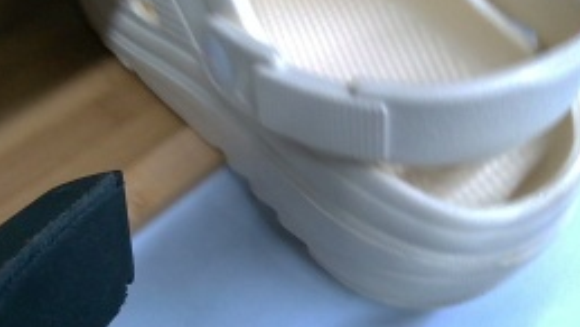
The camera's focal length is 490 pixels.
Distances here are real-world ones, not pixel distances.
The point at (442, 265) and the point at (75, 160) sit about 0.142 m from each other.
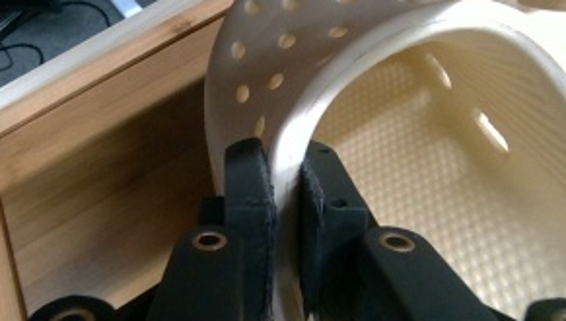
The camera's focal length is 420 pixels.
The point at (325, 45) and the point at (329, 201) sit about 0.060 m from each other.
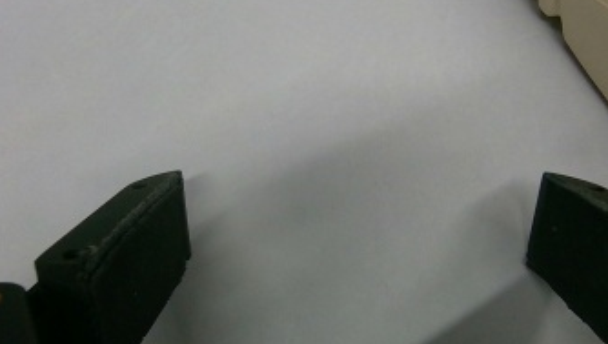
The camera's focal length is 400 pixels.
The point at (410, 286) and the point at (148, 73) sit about 0.105 m from each other.
